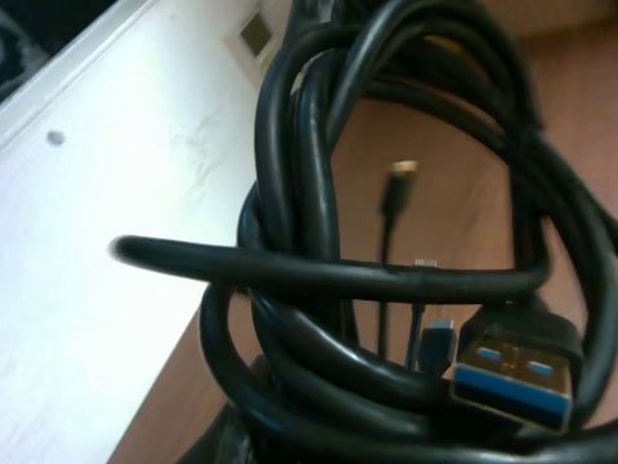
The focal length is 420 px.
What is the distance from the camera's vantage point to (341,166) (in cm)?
77.6

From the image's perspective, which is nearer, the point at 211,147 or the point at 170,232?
the point at 170,232

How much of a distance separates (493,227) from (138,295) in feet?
1.690

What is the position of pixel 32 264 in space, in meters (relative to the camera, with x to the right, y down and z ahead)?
(-0.344, 0.041, 0.528)

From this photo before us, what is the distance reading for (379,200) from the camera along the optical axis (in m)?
0.666

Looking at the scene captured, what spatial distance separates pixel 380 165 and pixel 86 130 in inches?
17.71

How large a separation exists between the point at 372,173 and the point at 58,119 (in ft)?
1.536

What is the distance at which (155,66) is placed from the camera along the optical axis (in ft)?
2.121

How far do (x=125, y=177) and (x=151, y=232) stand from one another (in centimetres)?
9.1

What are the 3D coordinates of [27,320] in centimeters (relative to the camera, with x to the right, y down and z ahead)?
(-35.0, 11.0, 52.5)

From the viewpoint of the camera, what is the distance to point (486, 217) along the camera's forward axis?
1.783 feet

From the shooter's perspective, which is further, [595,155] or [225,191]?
[225,191]

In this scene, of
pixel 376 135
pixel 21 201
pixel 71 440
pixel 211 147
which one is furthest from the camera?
pixel 376 135

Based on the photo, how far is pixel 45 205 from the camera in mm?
537

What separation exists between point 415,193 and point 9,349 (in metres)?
0.575

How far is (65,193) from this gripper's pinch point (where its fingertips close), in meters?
0.566

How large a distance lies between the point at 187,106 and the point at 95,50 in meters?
0.151

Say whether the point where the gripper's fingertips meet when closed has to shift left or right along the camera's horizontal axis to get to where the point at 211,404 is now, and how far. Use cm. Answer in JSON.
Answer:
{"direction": "left", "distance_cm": 13.5}

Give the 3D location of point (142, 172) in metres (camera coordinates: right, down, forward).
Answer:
(-0.251, -0.090, 0.636)

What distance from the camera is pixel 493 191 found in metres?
0.563

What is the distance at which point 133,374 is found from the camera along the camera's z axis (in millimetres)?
633

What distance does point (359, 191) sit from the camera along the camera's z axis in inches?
27.73

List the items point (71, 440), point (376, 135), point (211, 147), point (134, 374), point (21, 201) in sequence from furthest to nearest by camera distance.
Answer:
1. point (376, 135)
2. point (211, 147)
3. point (134, 374)
4. point (71, 440)
5. point (21, 201)

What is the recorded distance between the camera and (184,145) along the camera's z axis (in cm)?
69.2

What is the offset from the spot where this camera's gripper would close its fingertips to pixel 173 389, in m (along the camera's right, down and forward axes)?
(-0.205, 0.203, 0.535)

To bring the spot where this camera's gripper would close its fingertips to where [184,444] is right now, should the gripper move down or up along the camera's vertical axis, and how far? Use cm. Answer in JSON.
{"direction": "down", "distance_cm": 24.8}
